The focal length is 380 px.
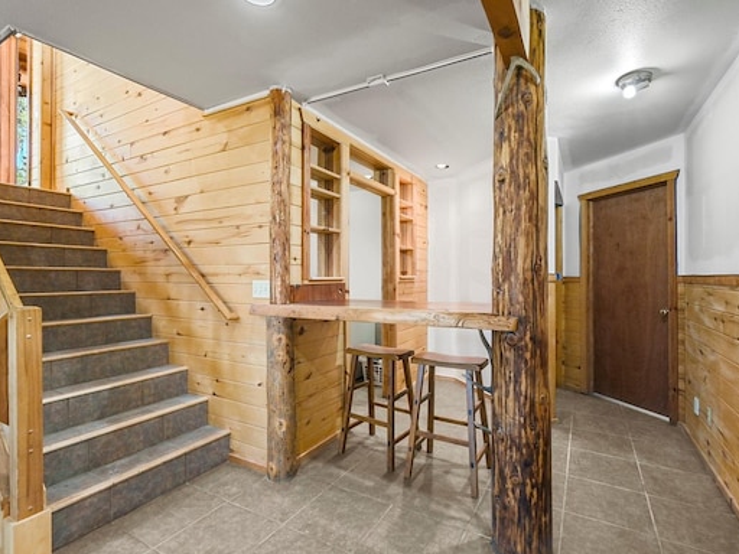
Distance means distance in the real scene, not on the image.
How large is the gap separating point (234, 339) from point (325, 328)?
611mm

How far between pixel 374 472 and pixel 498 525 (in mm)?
936

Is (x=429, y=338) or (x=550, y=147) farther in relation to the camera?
(x=429, y=338)

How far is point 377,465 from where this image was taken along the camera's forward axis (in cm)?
254

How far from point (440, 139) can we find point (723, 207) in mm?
1953

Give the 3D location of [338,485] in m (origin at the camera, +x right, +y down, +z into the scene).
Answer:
(-0.18, 1.24, 2.31)

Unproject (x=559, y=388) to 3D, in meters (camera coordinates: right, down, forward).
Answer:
(2.05, 1.20, 4.09)

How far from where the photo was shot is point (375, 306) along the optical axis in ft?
6.66

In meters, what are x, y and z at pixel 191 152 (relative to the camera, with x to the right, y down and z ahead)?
(-1.26, -0.89, 2.74)

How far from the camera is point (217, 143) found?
2615 mm

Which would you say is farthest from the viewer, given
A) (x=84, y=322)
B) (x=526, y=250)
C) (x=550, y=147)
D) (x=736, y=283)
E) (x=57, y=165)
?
(x=57, y=165)

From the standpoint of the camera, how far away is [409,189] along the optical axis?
4.22 metres

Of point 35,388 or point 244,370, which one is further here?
point 244,370

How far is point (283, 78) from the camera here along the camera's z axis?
2233 millimetres

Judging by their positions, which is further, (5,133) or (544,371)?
(5,133)

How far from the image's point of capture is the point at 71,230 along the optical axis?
3359 mm

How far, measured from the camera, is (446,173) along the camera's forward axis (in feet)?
14.0

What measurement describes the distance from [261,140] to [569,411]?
3.36 metres

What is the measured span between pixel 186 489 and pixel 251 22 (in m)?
2.50

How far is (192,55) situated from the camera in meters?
2.00

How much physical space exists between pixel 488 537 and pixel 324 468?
3.60 feet

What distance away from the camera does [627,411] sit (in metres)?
3.39

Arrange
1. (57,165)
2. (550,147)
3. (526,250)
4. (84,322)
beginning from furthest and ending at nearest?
1. (57,165)
2. (550,147)
3. (84,322)
4. (526,250)
